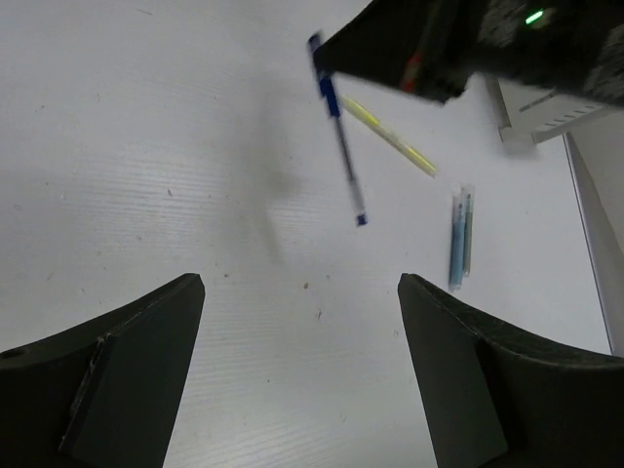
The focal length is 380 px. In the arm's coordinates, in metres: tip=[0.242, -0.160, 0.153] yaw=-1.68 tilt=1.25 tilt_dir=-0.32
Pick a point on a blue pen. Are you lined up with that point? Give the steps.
Blue pen: at (455, 277)
Spot straight below the gripper: (195, 314)
Error right in the picture ≈ 0.289 m
Error up in the picture ≈ 0.056 m
Picture right, in the arm's axes = (cos(yaw), sin(yaw)) = (cos(-1.68), sin(-1.68)) = (-0.109, -0.994)
Picture up, in the arm's axes = (-sin(yaw), cos(yaw)) = (0.994, -0.109)
Move = error right · picture right + error up · picture up = 0.289 · (-0.109, -0.994) + 0.056 · (0.994, -0.109) = (0.024, -0.293) m
Goal = tip + move = (0.242, -0.160) + (0.024, -0.293) = (0.266, -0.453) m
Length of the move = √(0.024² + (-0.293)²) = 0.294 m
Lined up (within 0.02 m)? 0.294 ≥ 0.02, so no
